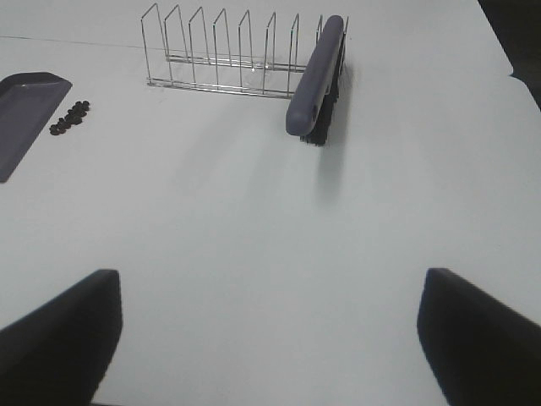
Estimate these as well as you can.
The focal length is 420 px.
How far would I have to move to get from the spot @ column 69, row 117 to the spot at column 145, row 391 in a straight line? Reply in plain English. The vector from the spot @ column 69, row 117 to the spot at column 145, row 391 has a length of 16.0 inches.
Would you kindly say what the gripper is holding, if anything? nothing
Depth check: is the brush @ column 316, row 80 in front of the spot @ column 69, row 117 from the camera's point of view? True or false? True
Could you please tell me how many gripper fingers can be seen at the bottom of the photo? There are two gripper fingers in view.
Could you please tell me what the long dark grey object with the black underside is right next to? the wire rack
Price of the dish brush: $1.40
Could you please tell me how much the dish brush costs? $1.40
